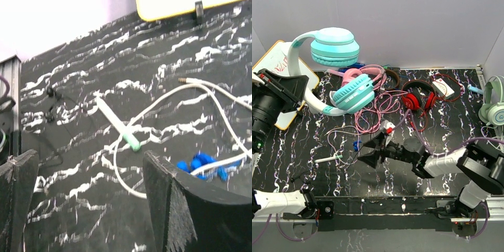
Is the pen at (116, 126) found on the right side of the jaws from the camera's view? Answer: Yes.
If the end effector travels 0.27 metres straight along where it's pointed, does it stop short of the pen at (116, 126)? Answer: No.
